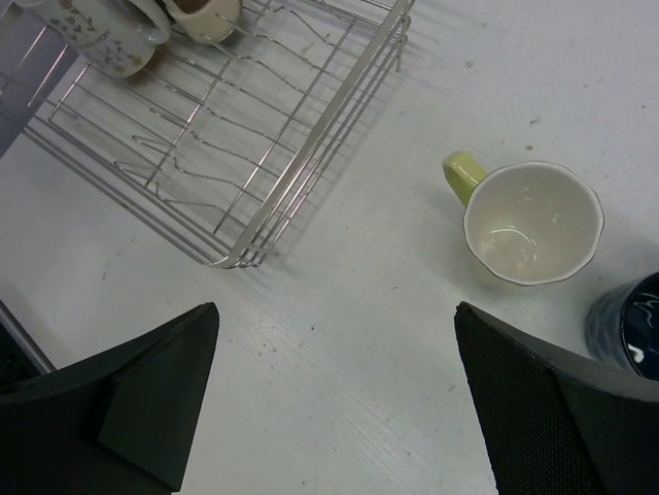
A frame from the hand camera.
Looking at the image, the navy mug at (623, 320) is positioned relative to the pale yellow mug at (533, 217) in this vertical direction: down.
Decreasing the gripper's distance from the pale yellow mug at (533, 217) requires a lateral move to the right.
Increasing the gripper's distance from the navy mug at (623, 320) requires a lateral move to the left.
